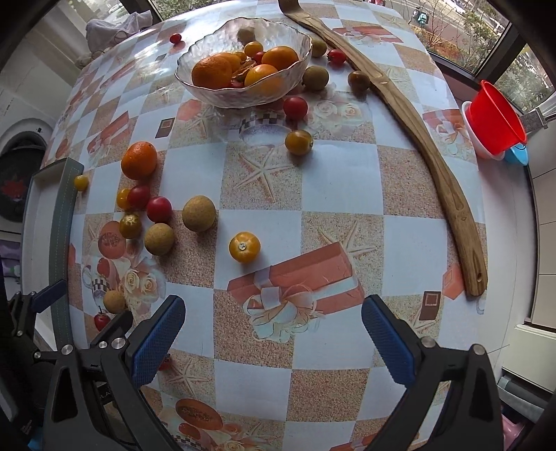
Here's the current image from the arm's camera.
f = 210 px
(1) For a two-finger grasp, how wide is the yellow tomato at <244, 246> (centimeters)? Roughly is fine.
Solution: approx. 2cm
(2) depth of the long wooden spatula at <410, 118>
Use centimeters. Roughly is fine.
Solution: approx. 14cm
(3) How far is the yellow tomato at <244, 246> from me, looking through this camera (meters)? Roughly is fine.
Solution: approx. 0.14m
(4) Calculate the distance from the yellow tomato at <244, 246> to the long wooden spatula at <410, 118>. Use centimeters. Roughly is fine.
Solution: approx. 19cm
